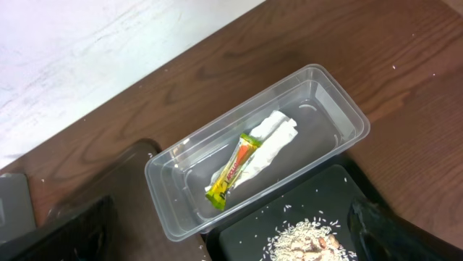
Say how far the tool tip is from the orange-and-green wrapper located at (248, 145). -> About 33.0 cm straight-line.
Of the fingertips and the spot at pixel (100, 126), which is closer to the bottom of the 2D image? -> The fingertips are nearer the bottom of the 2D image than the spot at pixel (100, 126).
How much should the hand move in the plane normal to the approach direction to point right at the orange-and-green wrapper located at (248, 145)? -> Move the gripper 3.2 cm right and 13.1 cm down.
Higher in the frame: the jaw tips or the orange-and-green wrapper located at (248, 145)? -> The orange-and-green wrapper located at (248, 145) is higher in the frame.
